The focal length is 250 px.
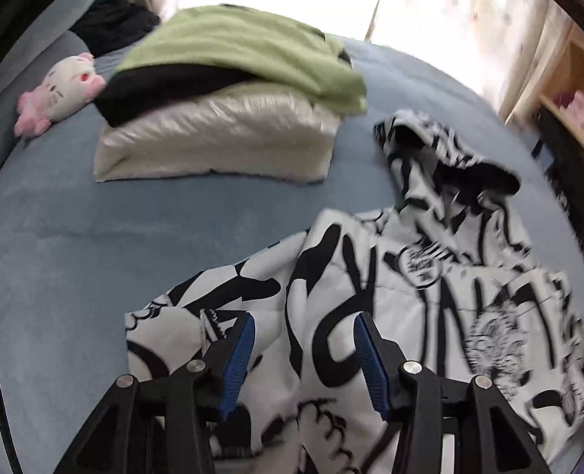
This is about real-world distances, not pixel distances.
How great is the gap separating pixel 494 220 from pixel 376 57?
2.040 ft

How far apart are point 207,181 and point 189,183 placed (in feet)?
0.07

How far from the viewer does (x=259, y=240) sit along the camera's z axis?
0.23 meters

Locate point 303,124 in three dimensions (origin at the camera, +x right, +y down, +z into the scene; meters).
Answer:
(0.010, -0.099, 0.204)

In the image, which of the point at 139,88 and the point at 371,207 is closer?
the point at 139,88

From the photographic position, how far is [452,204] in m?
0.26

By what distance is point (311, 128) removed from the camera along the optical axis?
20.7 cm

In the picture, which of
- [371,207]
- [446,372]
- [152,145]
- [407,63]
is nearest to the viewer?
[446,372]

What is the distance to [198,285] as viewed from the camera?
0.559 ft

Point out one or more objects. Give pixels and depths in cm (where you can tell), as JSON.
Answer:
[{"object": "black-and-white patterned hoodie", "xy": [416, 289], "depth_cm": 19.7}, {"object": "blue bed", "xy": [99, 224], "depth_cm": 20.1}, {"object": "pink-and-white plush toy", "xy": [59, 95]}]

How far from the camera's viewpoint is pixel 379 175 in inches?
11.54

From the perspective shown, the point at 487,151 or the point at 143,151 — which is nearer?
the point at 143,151

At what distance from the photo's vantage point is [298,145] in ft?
0.76

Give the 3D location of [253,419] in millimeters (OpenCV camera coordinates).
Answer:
(-25, 112, 124)

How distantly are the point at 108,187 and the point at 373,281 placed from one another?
299mm

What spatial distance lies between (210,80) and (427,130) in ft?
0.92

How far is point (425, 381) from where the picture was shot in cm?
6.1

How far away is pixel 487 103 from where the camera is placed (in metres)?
0.68
